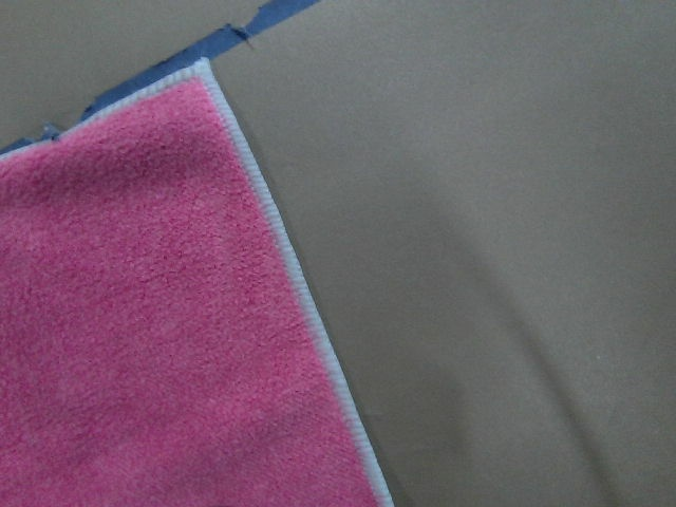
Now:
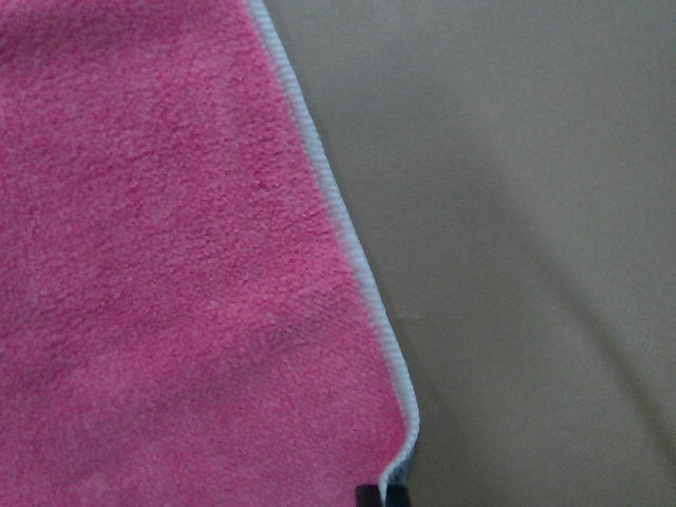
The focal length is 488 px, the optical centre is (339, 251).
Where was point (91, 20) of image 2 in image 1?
[112, 168]
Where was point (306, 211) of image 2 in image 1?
[288, 324]
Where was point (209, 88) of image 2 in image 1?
[208, 222]
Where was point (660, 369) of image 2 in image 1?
[586, 455]
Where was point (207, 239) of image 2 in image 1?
[206, 347]
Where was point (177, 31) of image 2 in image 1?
[182, 177]
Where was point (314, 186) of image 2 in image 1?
[294, 302]
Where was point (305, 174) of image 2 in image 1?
[287, 293]
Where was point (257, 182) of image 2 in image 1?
[247, 299]
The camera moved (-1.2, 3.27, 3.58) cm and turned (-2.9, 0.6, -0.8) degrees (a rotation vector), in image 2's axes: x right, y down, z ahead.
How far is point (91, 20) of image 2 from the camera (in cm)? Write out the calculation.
Same point in image 1: (112, 168)
Lens distortion: small
With the camera's turn undone = (112, 168) rotated by (2.9, -0.6, 0.8) degrees = (105, 139)
Shift in y = 139 - 20 = 119 px
Pixels from centre = 139 - 251 = -112 px
Depth = (focal length · move down - pixels from centre · move ahead) / shift = (488 · 3.27 - (-112) · 3.58) / 119 = (1595.76 - (-400.96)) / 119 = 1996.72 / 119 = 16.8 cm
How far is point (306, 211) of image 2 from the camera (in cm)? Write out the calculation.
Same point in image 1: (288, 324)
Lens distortion: small
With the camera's turn undone = (288, 324) rotated by (2.9, -0.6, 0.8) degrees = (282, 298)
Shift in y = 298 - 211 = 87 px
Pixels from centre = 298 - 251 = 47 px
Depth = (focal length · move down - pixels from centre · move ahead) / shift = (488 · 3.27 - 47 · 3.58) / 87 = (1595.76 - 168.26) / 87 = 1427.5 / 87 = 16.4 cm
